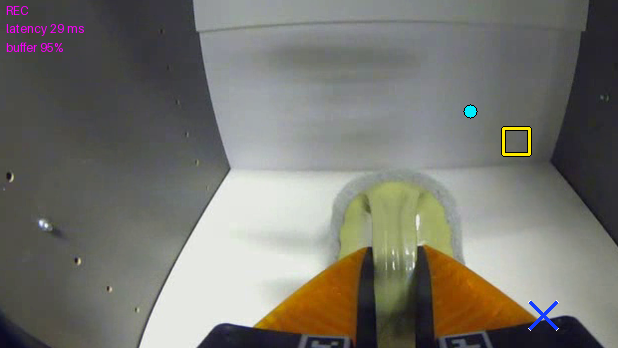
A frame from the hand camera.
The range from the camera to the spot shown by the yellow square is 0.267 meters.
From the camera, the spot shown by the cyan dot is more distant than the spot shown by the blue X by 0.108 meters.
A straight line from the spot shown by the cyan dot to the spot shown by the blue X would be 0.206 meters long.
